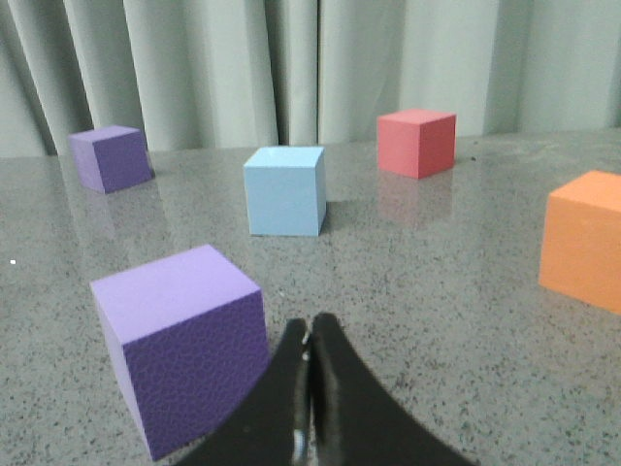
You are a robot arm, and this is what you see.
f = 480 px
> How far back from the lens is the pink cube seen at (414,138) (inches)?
20
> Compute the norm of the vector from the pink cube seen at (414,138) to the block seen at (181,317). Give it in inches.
15
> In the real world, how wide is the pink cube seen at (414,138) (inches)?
3
